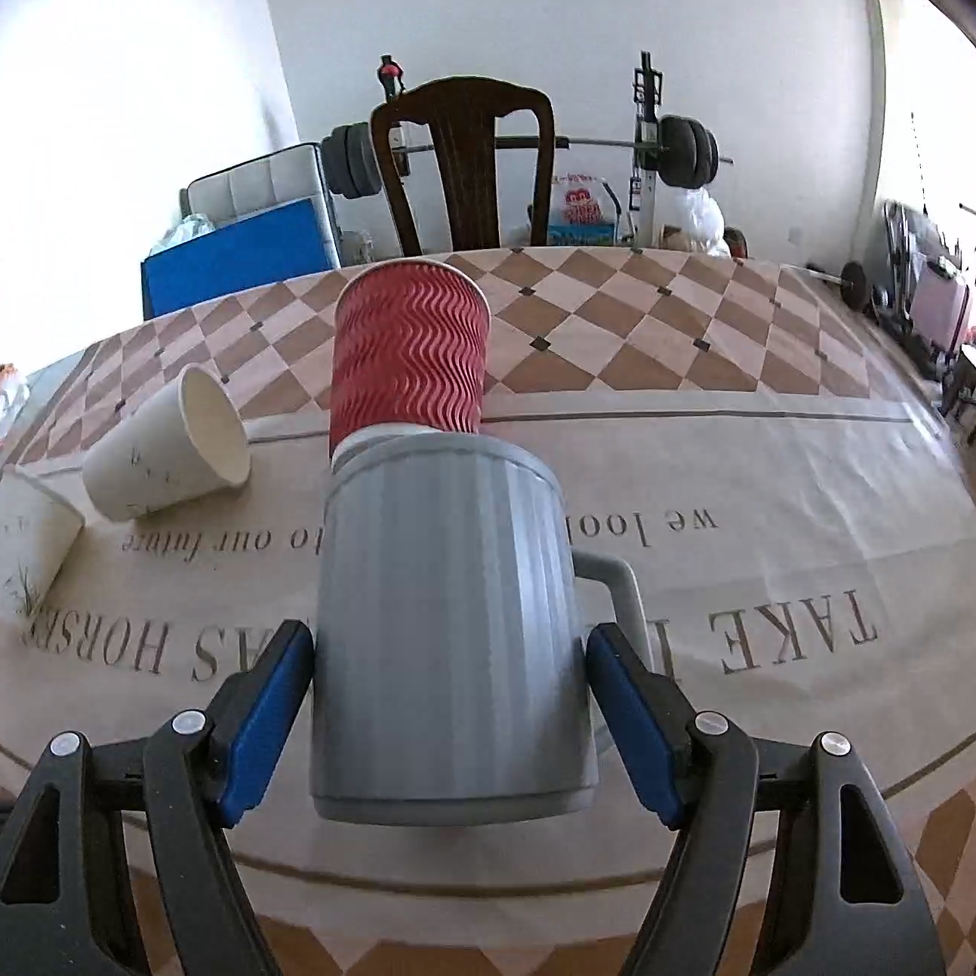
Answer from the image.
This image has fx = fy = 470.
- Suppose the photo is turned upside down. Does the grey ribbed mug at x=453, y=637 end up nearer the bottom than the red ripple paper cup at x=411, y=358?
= no
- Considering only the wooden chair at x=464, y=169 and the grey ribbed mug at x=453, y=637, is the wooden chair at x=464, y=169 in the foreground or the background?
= the background
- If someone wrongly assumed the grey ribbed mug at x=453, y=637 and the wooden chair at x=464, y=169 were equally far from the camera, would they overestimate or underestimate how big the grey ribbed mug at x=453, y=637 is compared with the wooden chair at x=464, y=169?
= overestimate
